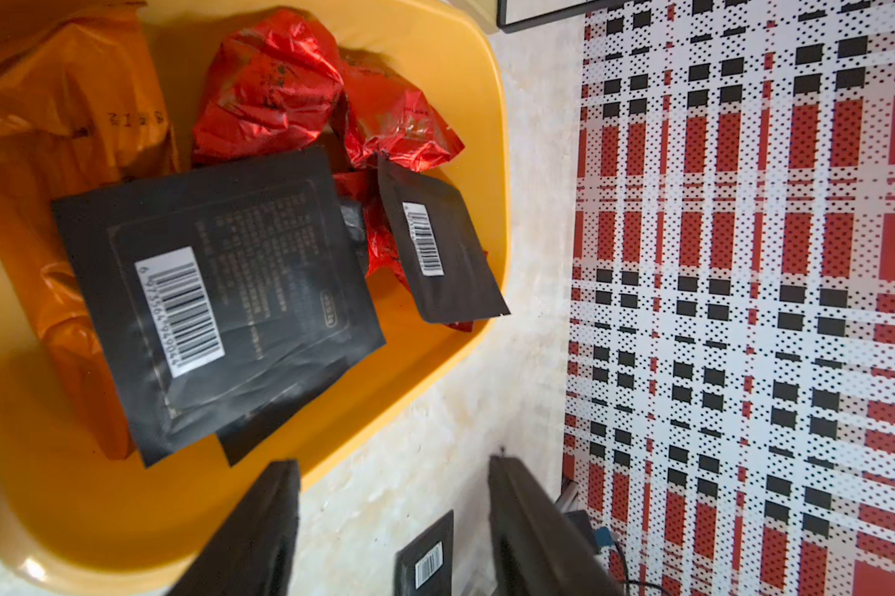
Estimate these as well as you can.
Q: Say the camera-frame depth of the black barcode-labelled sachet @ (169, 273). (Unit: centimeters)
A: 13.0 cm
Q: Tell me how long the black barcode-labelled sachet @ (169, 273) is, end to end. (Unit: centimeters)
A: 3.6 cm
